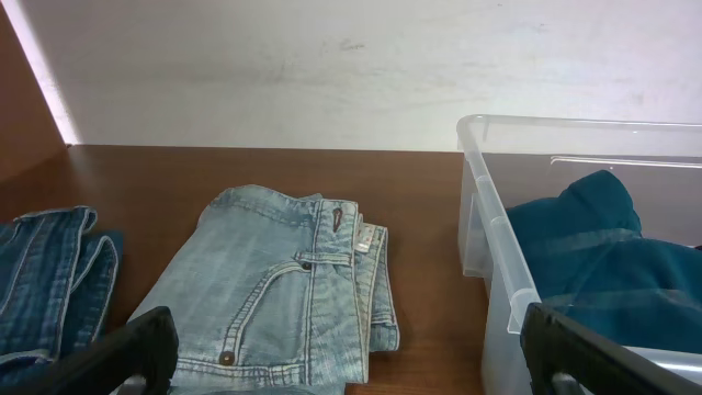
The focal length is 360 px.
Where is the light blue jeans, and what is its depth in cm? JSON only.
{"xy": [276, 296], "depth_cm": 28.8}
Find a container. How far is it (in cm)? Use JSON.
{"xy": [530, 154], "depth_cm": 35.9}
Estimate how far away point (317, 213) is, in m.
0.366
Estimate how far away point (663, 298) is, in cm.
21.7
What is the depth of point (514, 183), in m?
0.376
